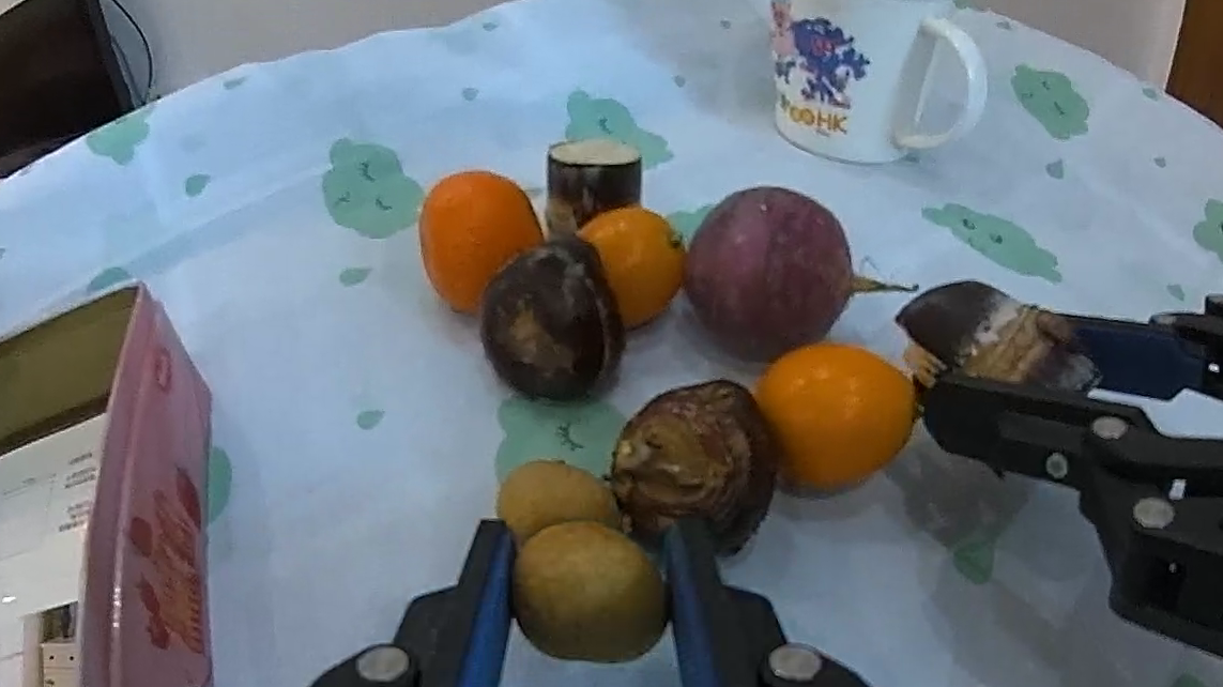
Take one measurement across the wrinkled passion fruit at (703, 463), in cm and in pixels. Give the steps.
Actual size: about 3.6 cm
Endpoints: (615, 444), (776, 479)
Apparent size = sqrt((776 - 615)^2 + (479 - 444)^2) = 165 px
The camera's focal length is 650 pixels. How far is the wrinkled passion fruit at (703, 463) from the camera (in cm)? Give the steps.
Depth = focal length * actual size / apparent size = 650 * 3.6 / 165 = 14.2 cm
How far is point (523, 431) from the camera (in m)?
0.182
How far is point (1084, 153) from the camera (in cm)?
27.1
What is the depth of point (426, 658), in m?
0.081
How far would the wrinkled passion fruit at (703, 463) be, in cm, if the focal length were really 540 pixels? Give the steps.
Depth = focal length * actual size / apparent size = 540 * 3.6 / 165 = 11.8 cm
